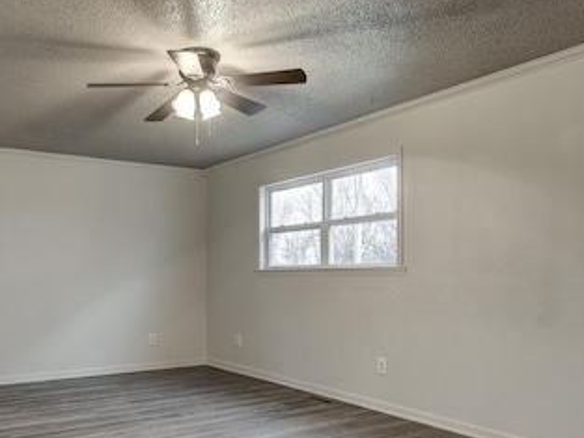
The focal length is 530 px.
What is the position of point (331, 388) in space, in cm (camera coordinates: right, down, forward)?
(34, 155, 477)

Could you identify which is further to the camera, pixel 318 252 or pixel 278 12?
pixel 318 252

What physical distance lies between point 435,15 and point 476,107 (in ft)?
3.80

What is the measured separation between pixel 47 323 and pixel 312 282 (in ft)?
9.15

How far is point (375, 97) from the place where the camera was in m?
4.23

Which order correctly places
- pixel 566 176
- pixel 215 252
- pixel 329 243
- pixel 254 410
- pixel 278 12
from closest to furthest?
pixel 278 12, pixel 566 176, pixel 254 410, pixel 329 243, pixel 215 252

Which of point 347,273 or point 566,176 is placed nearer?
point 566,176

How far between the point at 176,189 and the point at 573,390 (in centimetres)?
445

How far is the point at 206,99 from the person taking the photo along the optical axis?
10.7ft

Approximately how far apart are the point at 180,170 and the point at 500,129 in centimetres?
366

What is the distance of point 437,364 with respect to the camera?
402cm

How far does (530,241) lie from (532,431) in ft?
3.90

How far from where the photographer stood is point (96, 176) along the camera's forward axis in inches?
223

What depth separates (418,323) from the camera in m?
4.17

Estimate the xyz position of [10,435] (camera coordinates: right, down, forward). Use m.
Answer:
(-1.94, 1.49, 3.20)

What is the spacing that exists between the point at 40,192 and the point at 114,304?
4.82 ft

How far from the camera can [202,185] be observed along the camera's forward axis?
6.53 meters

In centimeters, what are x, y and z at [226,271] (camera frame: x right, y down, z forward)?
(-80, 63, 617)

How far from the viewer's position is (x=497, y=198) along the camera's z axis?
3.84m

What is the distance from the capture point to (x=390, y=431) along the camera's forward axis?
12.4 ft

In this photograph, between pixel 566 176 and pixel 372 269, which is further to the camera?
pixel 372 269

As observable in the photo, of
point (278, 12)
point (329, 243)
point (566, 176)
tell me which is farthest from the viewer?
point (329, 243)

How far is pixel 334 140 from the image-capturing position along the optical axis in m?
5.00
